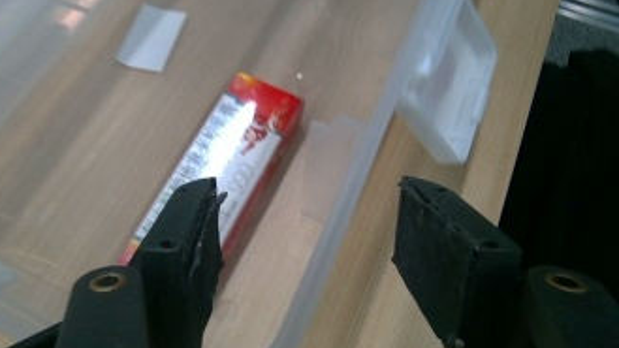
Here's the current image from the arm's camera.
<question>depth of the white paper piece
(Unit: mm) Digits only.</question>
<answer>274</answer>
